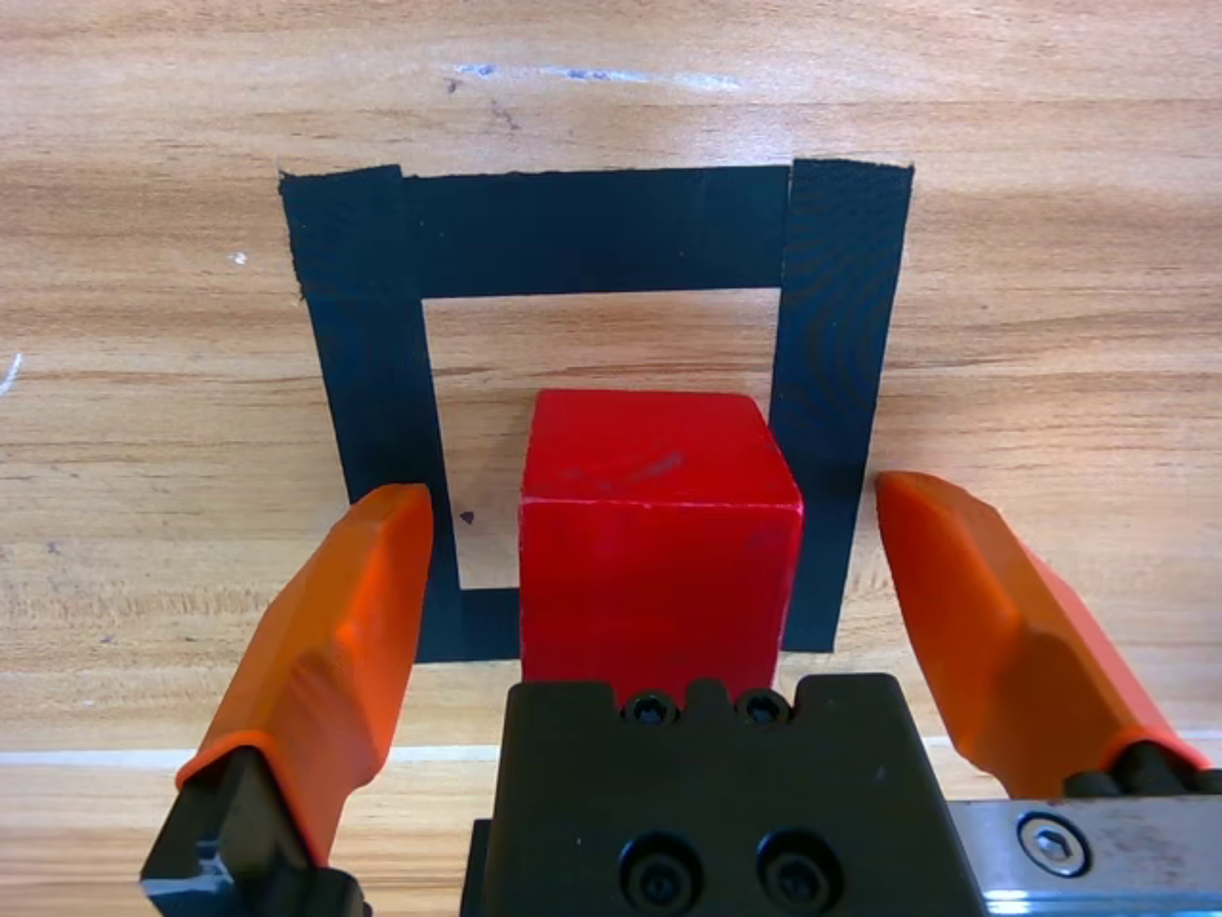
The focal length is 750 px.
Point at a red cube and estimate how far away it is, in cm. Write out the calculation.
Position in the image: (659, 526)
Opposite edges: (520, 546), (799, 546)
Apparent size = 799 - 520 = 279 px
Physical size: about 4.0 cm
Depth = focal length * physical size / apparent size = 750 * 4.0 / 279 = 10.8 cm
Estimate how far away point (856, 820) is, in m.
0.069
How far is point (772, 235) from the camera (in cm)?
12.6
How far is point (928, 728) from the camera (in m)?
0.181
